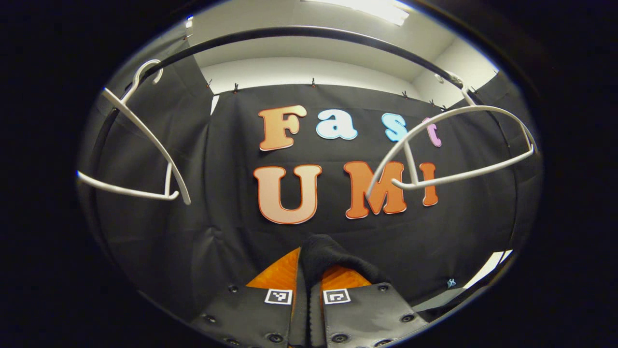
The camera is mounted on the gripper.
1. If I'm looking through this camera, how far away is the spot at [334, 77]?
141.0cm.
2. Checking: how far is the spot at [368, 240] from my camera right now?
It's 64.4cm away.
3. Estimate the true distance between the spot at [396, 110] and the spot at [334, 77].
Roughly 97.5cm in a straight line.
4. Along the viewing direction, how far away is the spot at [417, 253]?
About 59.9cm.
